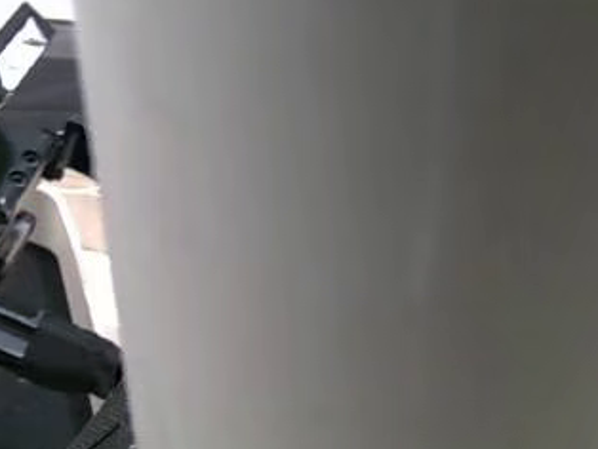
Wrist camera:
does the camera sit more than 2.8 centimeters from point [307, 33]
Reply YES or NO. YES
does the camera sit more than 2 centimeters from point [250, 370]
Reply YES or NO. YES
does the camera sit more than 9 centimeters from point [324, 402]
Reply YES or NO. NO
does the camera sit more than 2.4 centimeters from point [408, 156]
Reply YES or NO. YES
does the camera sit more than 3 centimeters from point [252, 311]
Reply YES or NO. YES
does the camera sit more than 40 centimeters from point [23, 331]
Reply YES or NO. NO
